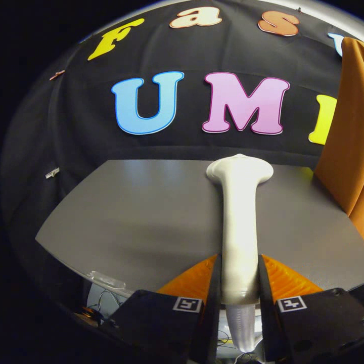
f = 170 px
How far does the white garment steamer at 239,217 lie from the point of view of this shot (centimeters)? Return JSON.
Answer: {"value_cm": 16.0}
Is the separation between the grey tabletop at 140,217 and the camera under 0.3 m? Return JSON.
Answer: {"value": true}
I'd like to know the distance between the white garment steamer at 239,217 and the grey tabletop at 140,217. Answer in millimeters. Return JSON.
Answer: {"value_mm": 141}
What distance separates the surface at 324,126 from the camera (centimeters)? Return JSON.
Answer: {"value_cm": 55.2}
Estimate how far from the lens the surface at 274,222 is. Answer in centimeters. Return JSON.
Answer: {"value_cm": 18.5}
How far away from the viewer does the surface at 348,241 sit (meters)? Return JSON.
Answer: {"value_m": 0.119}
